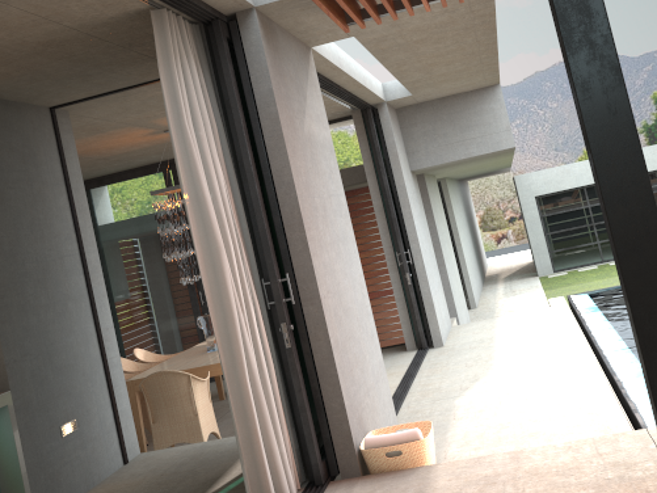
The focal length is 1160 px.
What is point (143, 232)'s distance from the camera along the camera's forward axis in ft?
55.0

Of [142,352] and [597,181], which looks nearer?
[597,181]

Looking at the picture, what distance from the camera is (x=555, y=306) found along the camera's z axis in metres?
17.4

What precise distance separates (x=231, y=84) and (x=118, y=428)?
11.5 feet

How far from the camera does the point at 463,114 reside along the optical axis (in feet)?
54.6

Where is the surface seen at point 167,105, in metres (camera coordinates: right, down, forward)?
(-0.91, -0.80, 6.50)

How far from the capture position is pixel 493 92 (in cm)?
1656

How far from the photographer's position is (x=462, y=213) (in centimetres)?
3087

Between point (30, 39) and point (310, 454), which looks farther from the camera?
point (310, 454)

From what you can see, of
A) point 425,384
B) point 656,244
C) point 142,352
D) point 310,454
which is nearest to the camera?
point 656,244

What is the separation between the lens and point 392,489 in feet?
22.2

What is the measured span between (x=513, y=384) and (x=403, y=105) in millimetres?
6178

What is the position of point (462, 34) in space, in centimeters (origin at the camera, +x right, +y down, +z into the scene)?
(122, -195, 1069)

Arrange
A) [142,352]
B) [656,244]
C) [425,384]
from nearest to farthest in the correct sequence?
[656,244] → [425,384] → [142,352]

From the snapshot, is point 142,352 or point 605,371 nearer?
point 605,371

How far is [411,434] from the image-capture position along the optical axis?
7.24 meters

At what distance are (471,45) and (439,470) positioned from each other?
18.7 ft

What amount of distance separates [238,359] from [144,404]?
19.8 feet

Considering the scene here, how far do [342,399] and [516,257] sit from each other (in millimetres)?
36215

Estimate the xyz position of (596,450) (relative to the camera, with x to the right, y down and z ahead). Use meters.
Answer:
(1.46, 1.11, 6.72)

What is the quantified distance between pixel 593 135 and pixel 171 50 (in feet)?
12.9

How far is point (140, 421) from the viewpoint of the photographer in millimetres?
11292

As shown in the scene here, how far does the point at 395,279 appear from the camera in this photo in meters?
15.5
